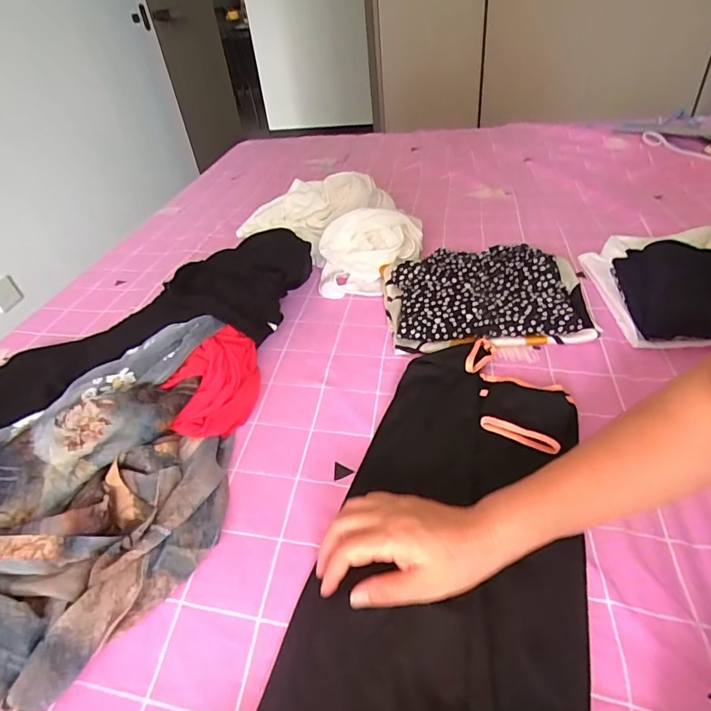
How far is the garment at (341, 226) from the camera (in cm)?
91.9
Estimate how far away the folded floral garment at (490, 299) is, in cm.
71.9
